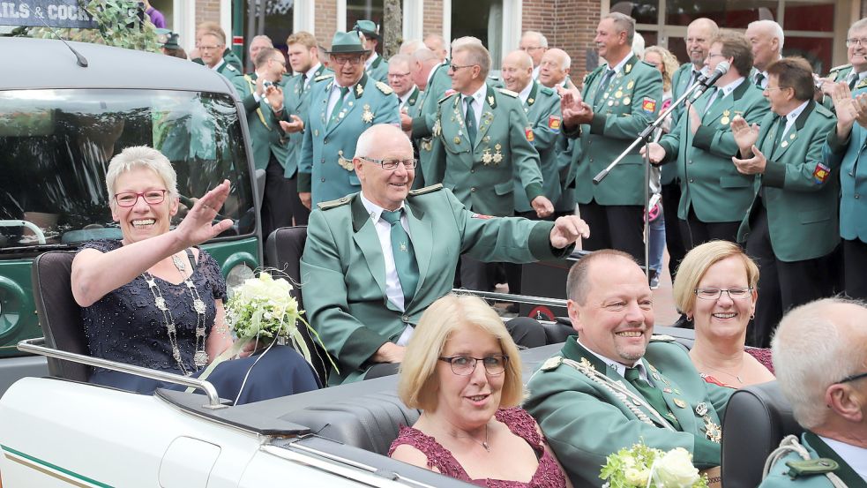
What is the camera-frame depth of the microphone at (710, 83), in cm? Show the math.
Opposite edges: (728, 62), (690, 100)
Real size across the line of sight ≈ 31.7 cm
Apparent size = sqrt((728 - 690)^2 + (100 - 62)^2) = 54 px
Focal length ≈ 1150 px
Depth = focal length * real size / apparent size = 1150 * 31.7 / 54 = 675.1 cm
